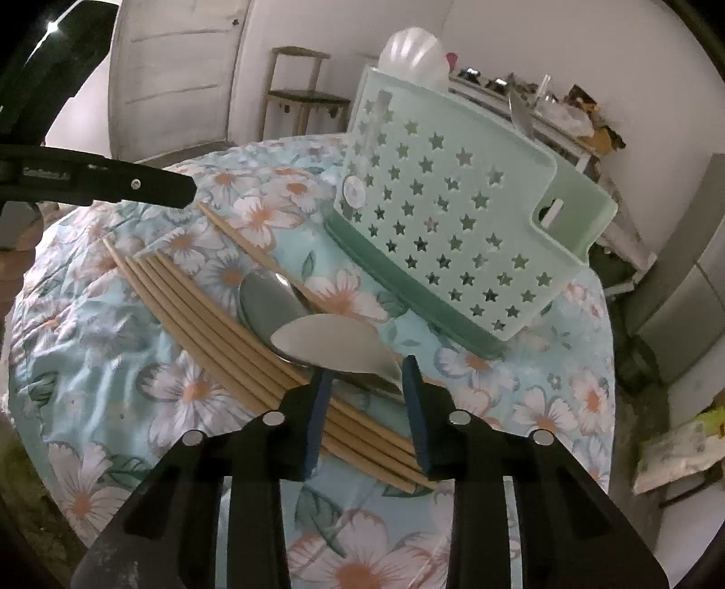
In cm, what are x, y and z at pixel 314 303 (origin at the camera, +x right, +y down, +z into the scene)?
(-3.4, 0.4, 17.1)

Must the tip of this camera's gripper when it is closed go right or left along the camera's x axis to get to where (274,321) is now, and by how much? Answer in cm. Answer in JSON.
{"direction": "left", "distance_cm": 5.4}

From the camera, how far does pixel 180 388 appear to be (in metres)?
0.11

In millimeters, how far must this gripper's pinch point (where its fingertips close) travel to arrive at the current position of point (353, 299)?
64

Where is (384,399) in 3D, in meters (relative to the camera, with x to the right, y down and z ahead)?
(0.008, 0.055, 0.144)

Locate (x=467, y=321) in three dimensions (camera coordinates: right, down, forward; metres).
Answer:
(0.066, 0.016, 0.183)

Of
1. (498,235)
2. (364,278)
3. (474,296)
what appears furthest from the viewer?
(364,278)

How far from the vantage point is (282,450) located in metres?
0.07

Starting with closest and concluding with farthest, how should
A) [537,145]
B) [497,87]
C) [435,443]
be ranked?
[435,443] → [537,145] → [497,87]

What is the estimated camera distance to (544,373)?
7.26 inches

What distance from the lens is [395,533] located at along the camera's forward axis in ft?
0.31

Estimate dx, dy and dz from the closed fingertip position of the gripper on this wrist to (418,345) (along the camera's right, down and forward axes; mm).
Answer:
(29, -7, 45)

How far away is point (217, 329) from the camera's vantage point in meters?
0.14

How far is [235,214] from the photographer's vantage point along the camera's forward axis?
0.20m

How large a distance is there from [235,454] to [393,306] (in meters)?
0.14

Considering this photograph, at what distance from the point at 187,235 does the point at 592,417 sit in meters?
0.36

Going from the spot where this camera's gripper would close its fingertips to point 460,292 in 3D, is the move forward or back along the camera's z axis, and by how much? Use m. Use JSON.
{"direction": "forward", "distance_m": 0.046}

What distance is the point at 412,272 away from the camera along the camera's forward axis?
0.19 metres

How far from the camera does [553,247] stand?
0.399ft

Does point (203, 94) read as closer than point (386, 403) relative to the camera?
No

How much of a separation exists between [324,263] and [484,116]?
139mm

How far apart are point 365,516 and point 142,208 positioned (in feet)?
0.94

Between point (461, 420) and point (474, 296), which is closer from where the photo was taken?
point (461, 420)

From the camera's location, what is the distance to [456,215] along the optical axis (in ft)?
0.49

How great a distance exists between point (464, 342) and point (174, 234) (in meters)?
0.23

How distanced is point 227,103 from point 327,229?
184.9cm
